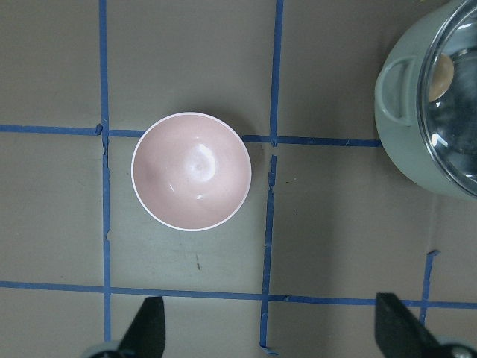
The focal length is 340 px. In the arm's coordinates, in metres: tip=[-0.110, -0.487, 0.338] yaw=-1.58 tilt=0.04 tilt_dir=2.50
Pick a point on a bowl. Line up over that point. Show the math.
Bowl: at (191, 168)
Where the gripper would land: (254, 187)
Error right in the image ≈ -0.089 m
Error up in the image ≈ 0.030 m
Image right, in the arm's axes = (cos(yaw), sin(yaw)) = (cos(-1.58), sin(-1.58)) = (-0.009, -1.000)
Image up, in the arm's axes = (-sin(yaw), cos(yaw)) = (1.000, -0.009)
Move = error right × image right + error up × image up = -0.089 × (-0.009, -1.000) + 0.030 × (1.000, -0.009) = (0.031, 0.089) m
Target = tip + move = (-0.110, -0.487) + (0.031, 0.089) = (-0.079, -0.398) m
Length of the move = √(0.031² + 0.089²) = 0.094 m
Lined up before moving (within 0.02 m)? 0.094 ≥ 0.02, so no
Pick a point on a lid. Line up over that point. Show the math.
Lid: at (448, 107)
Where the gripper would land: (254, 187)
Error right in the image ≈ 0.251 m
Error up in the image ≈ 0.108 m
Image right, in the arm's axes = (cos(yaw), sin(yaw)) = (cos(-1.58), sin(-1.58)) = (-0.009, -1.000)
Image up, in the arm's axes = (-sin(yaw), cos(yaw)) = (1.000, -0.009)
Move = error right × image right + error up × image up = 0.251 × (-0.009, -1.000) + 0.108 × (1.000, -0.009) = (0.106, -0.252) m
Target = tip + move = (-0.110, -0.487) + (0.106, -0.252) = (-0.004, -0.739) m
Length of the move = √(0.106² + (-0.252)²) = 0.273 m
Lined up before moving (within 0.02 m)? 0.273 ≥ 0.02, so no
